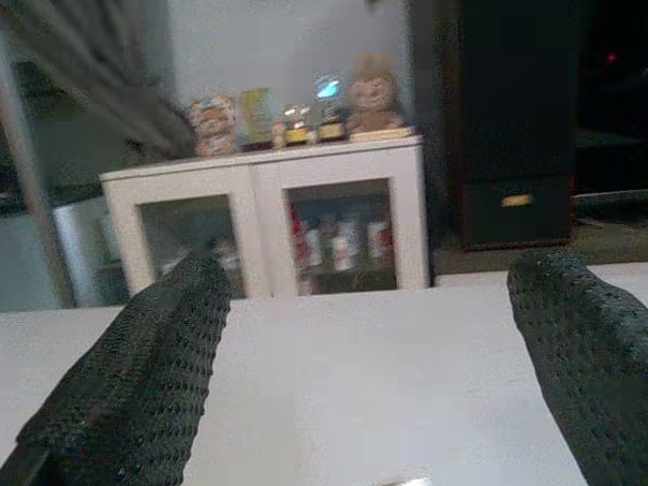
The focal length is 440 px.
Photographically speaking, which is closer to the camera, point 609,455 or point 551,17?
point 609,455

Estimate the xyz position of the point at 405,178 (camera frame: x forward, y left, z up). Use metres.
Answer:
(0.960, -0.177, 0.141)

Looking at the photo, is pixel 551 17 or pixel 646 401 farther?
pixel 551 17

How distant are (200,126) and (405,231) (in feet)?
2.09

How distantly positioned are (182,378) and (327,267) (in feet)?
3.29

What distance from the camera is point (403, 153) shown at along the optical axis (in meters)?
0.95

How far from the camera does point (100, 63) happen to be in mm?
1222

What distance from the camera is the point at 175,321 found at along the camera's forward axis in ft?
0.24

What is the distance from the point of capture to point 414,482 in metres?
0.25

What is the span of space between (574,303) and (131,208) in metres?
1.07

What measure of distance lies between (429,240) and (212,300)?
1.00m

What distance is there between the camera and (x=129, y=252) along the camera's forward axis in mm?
1056

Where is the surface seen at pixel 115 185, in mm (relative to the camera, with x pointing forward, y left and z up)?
(1020, 483, 134)

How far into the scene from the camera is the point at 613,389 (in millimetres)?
66

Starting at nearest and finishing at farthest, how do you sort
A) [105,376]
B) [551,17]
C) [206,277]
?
1. [105,376]
2. [206,277]
3. [551,17]

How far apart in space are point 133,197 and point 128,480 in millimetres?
1055

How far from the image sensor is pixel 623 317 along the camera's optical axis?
6.7 cm

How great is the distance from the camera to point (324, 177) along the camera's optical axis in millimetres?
979

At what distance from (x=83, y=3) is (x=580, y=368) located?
1456 mm

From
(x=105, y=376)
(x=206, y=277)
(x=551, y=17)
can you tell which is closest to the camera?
(x=105, y=376)

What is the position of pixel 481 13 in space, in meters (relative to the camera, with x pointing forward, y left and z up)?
(0.878, -0.318, 0.466)

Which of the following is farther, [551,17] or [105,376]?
[551,17]

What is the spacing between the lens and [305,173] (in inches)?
38.58
